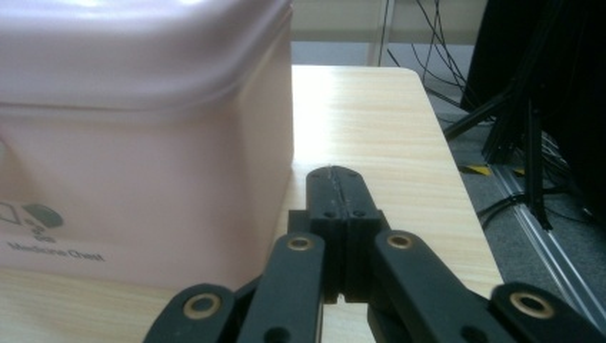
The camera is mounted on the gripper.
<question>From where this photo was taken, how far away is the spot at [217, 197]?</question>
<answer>5.1 in.</answer>
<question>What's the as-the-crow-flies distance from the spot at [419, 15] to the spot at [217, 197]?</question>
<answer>59.2 in.</answer>
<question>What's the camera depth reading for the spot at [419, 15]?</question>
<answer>53.0 in.</answer>
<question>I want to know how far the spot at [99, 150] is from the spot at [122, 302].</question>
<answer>4.4 in.</answer>
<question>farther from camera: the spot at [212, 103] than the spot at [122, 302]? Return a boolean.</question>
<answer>False</answer>
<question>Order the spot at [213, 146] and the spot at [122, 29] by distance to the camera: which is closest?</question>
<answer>The spot at [122, 29].</answer>
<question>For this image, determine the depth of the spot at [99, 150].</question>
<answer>4.4 in.</answer>
